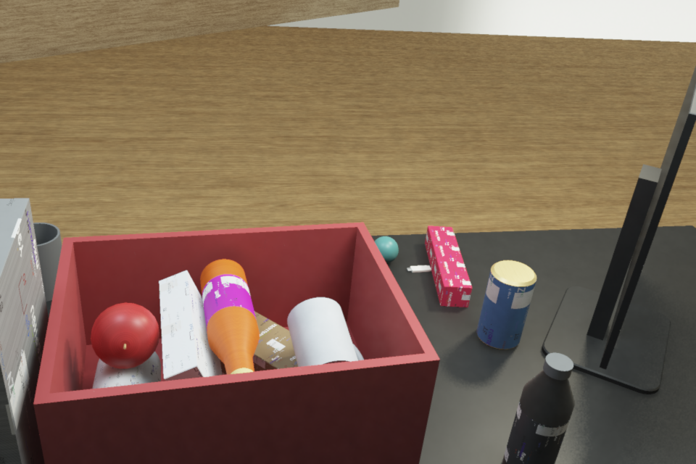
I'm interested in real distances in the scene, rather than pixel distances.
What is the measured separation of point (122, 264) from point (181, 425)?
0.966 ft

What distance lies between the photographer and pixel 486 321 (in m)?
1.015

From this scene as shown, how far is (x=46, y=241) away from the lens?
3.446ft

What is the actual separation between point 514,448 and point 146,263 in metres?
0.519

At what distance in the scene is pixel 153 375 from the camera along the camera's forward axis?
2.634ft

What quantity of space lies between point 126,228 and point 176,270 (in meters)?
1.566

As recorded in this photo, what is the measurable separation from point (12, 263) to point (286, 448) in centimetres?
33.5

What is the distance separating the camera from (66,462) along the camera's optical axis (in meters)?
0.669

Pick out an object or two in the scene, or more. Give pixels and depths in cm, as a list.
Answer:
- monitor (640, 322): 110.0 cm
- plug (419, 269): 119.1 cm

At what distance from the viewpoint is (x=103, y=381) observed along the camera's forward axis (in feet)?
2.511

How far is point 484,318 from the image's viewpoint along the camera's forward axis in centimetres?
101.7

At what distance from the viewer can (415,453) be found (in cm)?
79.7

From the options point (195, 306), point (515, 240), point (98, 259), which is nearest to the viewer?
point (195, 306)

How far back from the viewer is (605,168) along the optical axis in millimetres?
3253

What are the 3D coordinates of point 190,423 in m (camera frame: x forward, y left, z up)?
(0.684, 0.158, -0.191)

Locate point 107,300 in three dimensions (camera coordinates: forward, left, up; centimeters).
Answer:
(92.1, 32.4, -9.2)

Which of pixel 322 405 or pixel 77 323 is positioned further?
pixel 77 323
